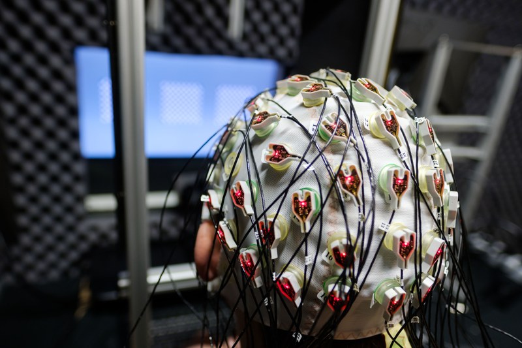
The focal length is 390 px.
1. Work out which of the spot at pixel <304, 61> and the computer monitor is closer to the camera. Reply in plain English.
Of the two, the spot at pixel <304, 61> and the computer monitor, the one nearest the camera is the spot at pixel <304, 61>.
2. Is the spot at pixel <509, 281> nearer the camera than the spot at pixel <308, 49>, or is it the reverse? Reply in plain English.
Comparing the spot at pixel <509, 281> with the spot at pixel <308, 49>, the nearer to the camera is the spot at pixel <308, 49>.
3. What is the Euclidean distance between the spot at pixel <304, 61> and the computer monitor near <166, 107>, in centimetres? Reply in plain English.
A string stretched from the spot at pixel <304, 61> to the computer monitor near <166, 107> would measure 40.1 cm.
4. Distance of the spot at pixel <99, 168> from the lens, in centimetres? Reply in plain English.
The photo places the spot at pixel <99, 168> at a depth of 102.7 cm.
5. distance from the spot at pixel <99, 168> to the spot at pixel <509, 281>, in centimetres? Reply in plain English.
Going straight from the spot at pixel <99, 168> to the spot at pixel <509, 281> covers 116.0 cm.
